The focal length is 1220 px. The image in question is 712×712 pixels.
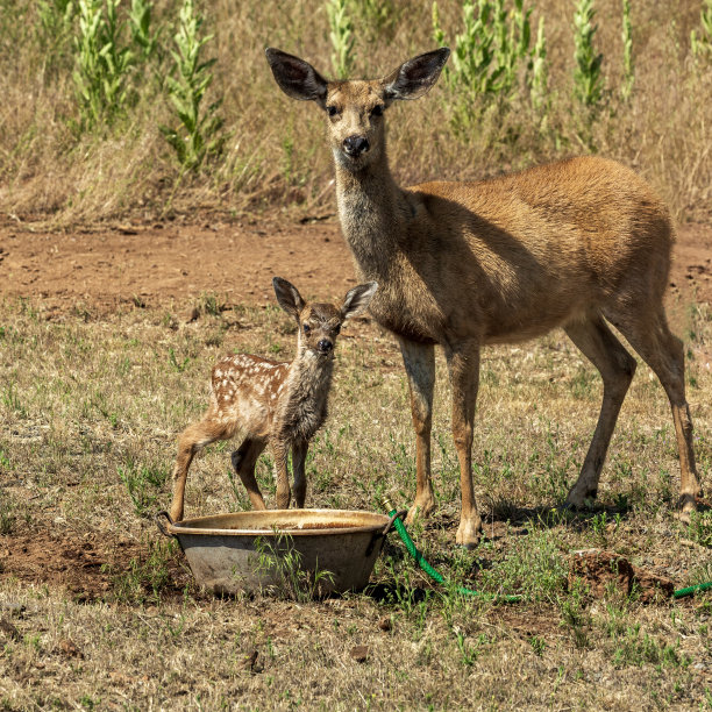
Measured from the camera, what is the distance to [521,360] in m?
11.4

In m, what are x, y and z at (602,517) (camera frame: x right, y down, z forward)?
(1.44, 0.94, 7.13)

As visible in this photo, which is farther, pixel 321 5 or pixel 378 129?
pixel 321 5

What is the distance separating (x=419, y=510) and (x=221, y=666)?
2551 mm

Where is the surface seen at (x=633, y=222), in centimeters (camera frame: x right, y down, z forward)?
(181, -87, 796)

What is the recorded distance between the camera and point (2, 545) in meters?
6.73

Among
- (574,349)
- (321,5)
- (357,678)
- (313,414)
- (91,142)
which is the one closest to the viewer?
(357,678)

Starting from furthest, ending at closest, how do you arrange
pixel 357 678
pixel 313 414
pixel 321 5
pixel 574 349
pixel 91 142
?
pixel 321 5, pixel 91 142, pixel 574 349, pixel 313 414, pixel 357 678

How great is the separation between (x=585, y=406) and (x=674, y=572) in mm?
3422

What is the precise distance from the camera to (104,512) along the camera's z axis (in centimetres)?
724

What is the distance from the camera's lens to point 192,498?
758 cm

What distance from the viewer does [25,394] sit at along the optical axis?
370 inches

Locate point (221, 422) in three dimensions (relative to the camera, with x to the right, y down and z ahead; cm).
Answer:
(-79, 39, 714)

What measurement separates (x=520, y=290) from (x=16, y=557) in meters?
3.37

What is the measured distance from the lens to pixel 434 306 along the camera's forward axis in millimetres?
7199

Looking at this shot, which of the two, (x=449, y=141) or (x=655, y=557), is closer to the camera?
(x=655, y=557)

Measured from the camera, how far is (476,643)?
5551mm

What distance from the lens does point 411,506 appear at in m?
7.74

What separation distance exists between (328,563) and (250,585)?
405 millimetres

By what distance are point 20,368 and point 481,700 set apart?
20.8 ft

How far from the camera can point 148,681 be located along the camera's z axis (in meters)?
5.11

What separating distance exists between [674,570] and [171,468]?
10.6ft

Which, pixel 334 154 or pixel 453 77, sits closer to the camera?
pixel 334 154
